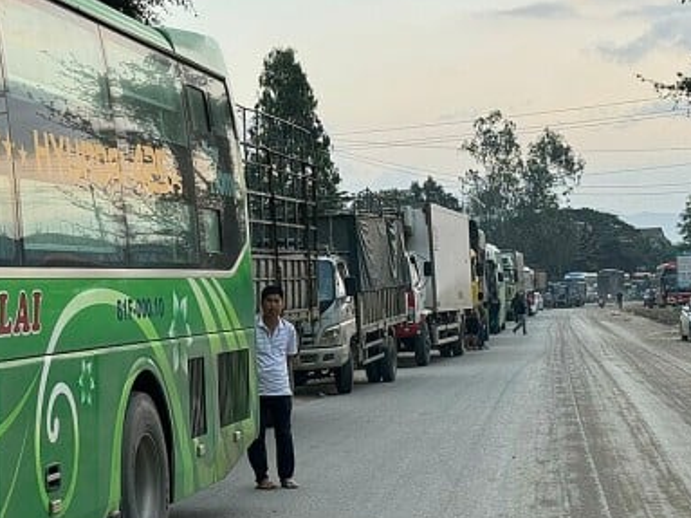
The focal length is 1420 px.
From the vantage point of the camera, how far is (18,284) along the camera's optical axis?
6.89 meters

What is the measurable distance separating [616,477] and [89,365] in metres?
6.59

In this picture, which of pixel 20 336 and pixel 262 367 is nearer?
pixel 20 336

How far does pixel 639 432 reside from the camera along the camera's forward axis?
55.8 feet

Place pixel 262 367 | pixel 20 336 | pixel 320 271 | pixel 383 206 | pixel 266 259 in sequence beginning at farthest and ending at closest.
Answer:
pixel 383 206, pixel 320 271, pixel 266 259, pixel 262 367, pixel 20 336

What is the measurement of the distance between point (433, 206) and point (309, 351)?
1203cm

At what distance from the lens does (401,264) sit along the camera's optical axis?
1213 inches

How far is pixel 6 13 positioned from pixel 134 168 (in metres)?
1.83

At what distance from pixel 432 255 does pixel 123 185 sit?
2568cm

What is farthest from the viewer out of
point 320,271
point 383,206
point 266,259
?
point 383,206

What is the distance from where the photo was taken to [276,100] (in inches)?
2929

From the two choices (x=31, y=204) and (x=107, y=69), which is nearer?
(x=31, y=204)

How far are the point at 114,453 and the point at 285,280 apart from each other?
10.2 m

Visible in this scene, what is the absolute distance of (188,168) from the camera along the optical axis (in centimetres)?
1012

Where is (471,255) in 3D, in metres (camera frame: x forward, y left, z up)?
(41.64, -3.71, 0.10)

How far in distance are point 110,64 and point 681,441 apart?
938 centimetres

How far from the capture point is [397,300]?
99.2ft

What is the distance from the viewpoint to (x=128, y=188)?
8.78m

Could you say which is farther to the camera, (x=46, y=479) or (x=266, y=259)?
(x=266, y=259)

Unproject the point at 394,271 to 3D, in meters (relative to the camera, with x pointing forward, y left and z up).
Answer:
(30.07, -1.03, -0.27)

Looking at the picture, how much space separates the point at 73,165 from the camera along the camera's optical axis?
7.85 m

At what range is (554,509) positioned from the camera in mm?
11077

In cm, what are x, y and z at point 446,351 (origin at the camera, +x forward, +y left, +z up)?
(3928, -280, -255)
